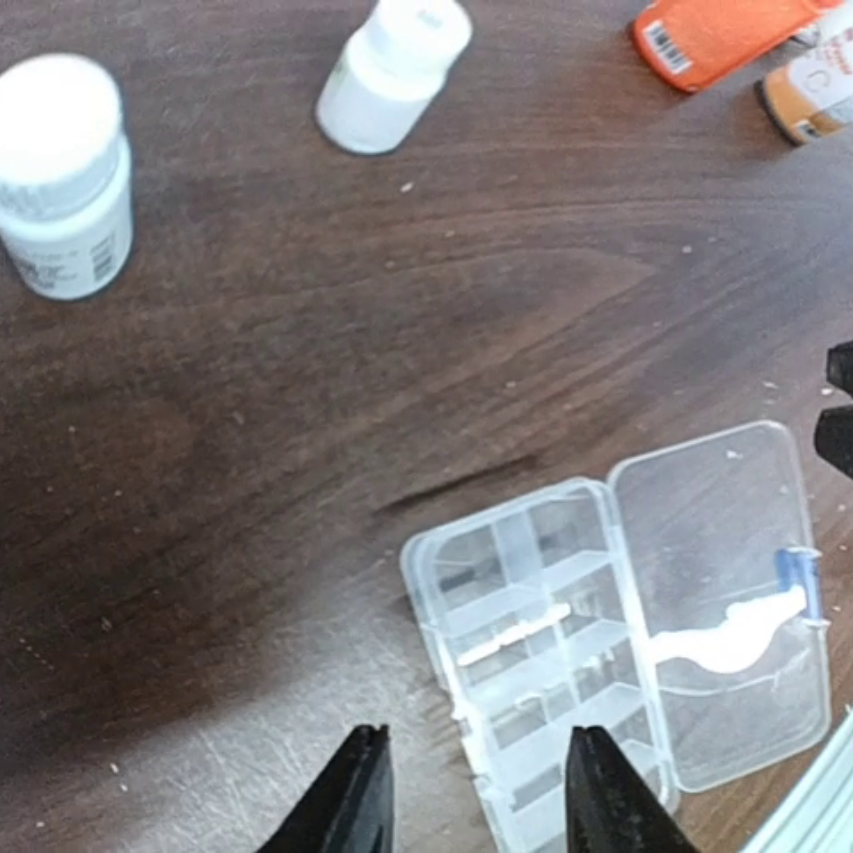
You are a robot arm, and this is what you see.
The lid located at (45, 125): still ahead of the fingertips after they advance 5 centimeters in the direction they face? no
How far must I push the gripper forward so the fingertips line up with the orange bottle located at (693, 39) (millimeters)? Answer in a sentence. Along the tool axis, the orange bottle located at (693, 39) sits beyond the tool tip by 222 millimeters.
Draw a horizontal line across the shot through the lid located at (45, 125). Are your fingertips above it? No.
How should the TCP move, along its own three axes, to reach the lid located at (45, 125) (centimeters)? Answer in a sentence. The gripper should go 7.5 centimeters to the left, 10.6 centimeters up and 2.7 centimeters forward.
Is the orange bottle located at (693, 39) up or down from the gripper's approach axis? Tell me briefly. Move up.
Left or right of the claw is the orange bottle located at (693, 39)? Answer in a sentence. To grasp the orange bottle located at (693, 39), the jaws have to slide right.
